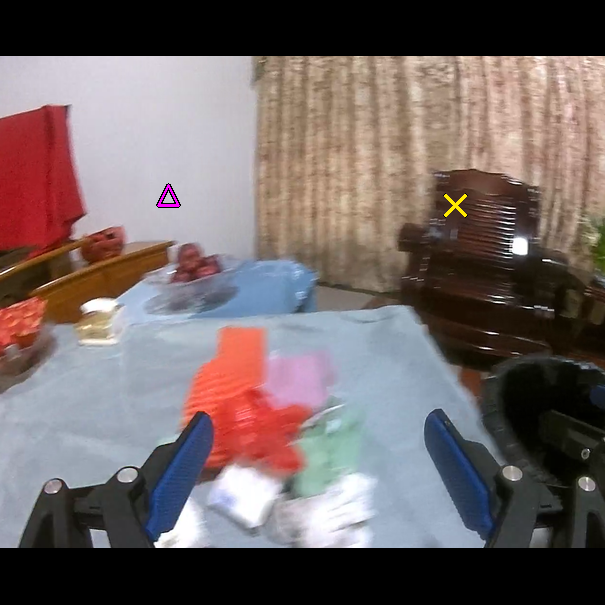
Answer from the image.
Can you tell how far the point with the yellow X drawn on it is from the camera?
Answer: Looking through the camera, the point with the yellow X drawn on it is about 1.60 metres away.
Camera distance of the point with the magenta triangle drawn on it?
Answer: The distance between the lens and the point with the magenta triangle drawn on it is 1.78 metres.
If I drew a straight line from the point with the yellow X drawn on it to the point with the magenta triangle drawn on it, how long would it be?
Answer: A string stretched from the point with the yellow X drawn on it to the point with the magenta triangle drawn on it would measure 1.86 metres.
